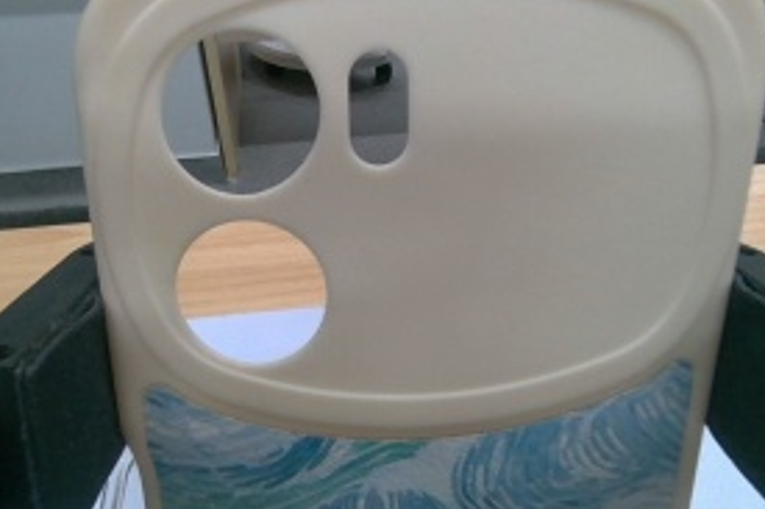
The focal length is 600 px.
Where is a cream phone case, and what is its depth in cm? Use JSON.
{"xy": [452, 171], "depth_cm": 6.7}
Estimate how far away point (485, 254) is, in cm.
7.0
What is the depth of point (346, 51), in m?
0.064
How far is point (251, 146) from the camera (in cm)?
156.5
